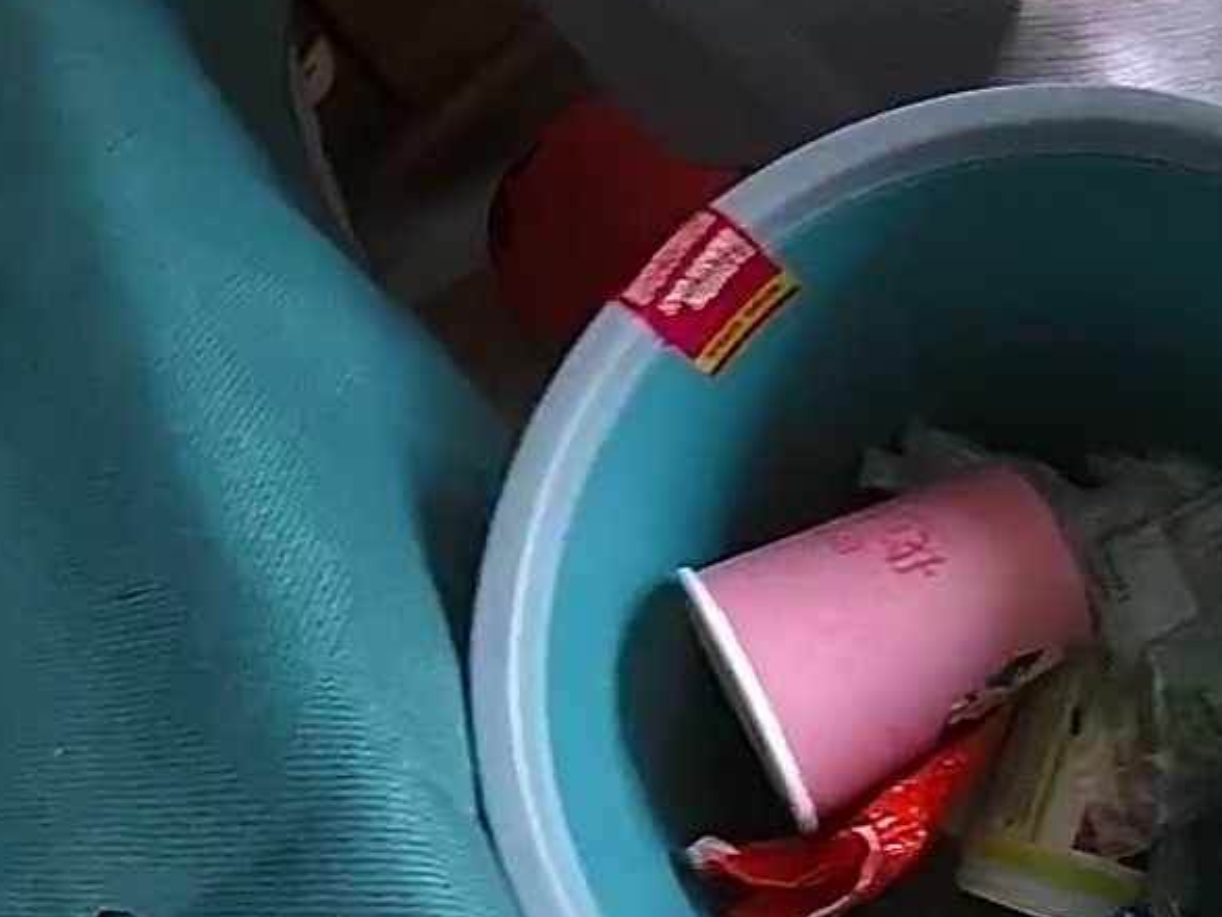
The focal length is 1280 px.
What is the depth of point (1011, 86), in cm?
25.2
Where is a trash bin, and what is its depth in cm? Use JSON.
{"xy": [1040, 271], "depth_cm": 28.9}
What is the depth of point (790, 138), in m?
0.39
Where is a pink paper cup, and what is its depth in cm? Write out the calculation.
Position in the image: (842, 637)
Opposite edges: (734, 707), (1063, 534)
Size in the image = √((1063 − 734)² + (707 − 534)²) = 372 px
Real size ≈ 8.7 cm
Depth = focal length × real size ÷ size in the image = 1280 × 8.7 ÷ 372 = 29.9 cm
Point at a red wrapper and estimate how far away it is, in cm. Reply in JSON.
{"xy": [797, 880], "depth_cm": 28.3}
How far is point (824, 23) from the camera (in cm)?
31.3
